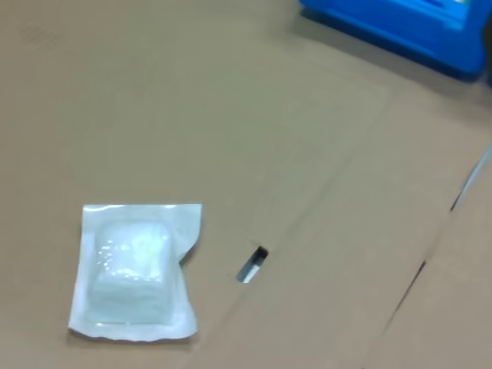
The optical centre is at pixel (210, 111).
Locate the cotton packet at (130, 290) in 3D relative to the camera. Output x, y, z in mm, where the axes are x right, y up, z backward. (-42, -94, -382)
